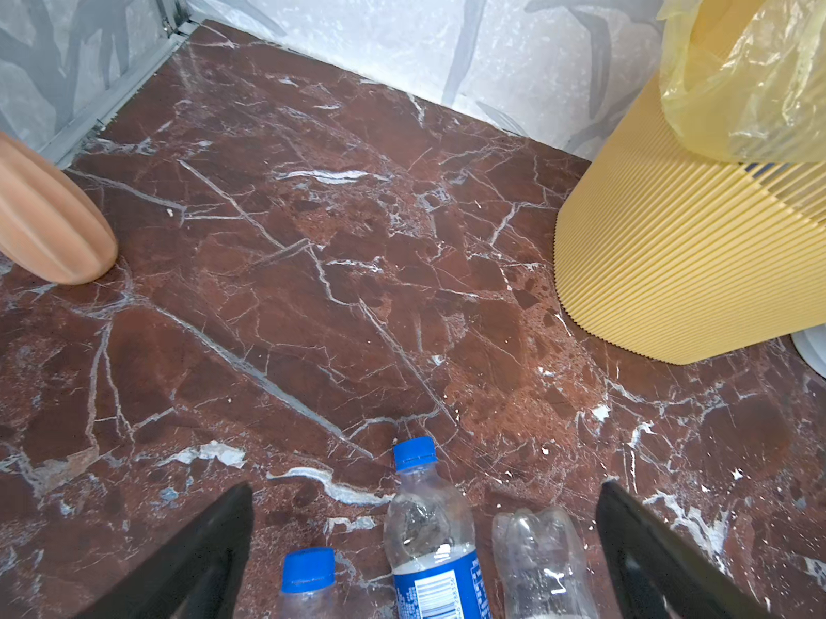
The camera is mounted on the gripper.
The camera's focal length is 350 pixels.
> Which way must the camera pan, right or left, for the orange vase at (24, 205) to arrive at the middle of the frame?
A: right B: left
B: left
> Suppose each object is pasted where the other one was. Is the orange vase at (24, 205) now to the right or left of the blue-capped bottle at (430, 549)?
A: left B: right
B: right
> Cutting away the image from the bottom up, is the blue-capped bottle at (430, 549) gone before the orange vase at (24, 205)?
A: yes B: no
A: yes
